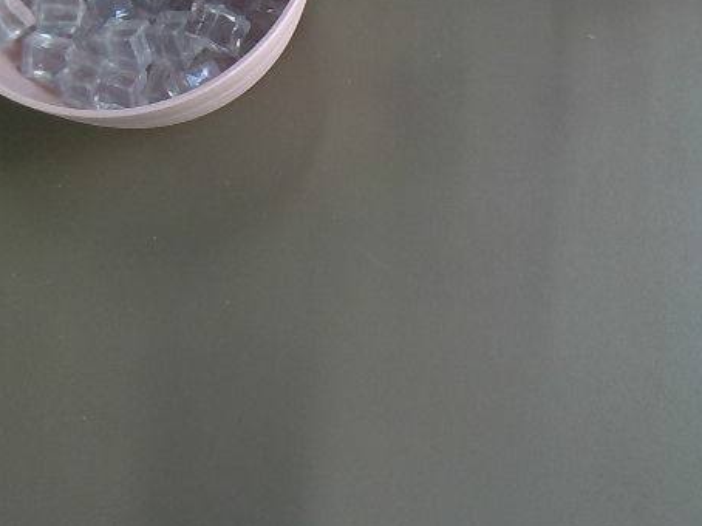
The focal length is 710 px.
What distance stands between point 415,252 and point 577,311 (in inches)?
3.86

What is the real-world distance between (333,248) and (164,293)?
100 millimetres

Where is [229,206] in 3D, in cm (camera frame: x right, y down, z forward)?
(-7.0, -3.3, 42.1)

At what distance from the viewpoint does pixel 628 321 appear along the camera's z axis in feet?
1.301

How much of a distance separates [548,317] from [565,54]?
0.158 m

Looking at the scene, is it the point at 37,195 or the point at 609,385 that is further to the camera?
the point at 37,195

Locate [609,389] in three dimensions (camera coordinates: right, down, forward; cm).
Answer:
(14.5, 7.0, 39.2)

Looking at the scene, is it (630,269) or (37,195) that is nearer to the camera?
(630,269)

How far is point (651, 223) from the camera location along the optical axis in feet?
1.323

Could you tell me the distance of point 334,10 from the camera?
434 mm

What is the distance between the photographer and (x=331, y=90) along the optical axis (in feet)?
1.401

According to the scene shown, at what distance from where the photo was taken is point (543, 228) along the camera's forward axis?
407 millimetres

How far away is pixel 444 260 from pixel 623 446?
0.468ft

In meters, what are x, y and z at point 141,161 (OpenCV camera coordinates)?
(-0.123, -0.060, 0.428)

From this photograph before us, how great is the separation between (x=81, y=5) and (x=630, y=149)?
1.031 ft

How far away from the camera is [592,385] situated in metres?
0.393

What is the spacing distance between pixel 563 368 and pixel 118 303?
25.5 centimetres

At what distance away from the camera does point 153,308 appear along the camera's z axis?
0.416 m

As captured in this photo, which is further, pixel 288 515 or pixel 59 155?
pixel 59 155

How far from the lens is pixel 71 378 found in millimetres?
413

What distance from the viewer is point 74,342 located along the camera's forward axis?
416 mm
